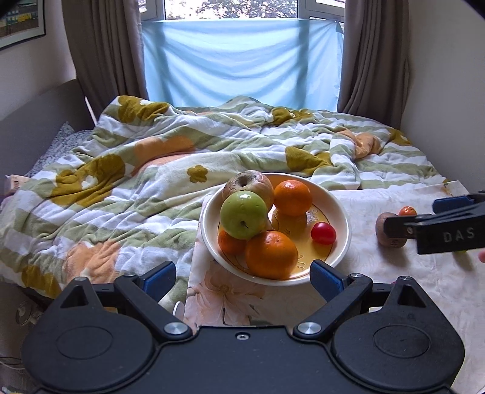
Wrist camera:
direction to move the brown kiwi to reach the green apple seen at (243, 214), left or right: left
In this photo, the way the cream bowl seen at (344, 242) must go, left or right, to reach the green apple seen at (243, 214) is left.
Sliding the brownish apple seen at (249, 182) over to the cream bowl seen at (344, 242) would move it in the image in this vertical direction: down.
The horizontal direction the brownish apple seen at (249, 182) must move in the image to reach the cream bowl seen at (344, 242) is right.
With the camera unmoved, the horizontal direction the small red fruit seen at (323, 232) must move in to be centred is left.
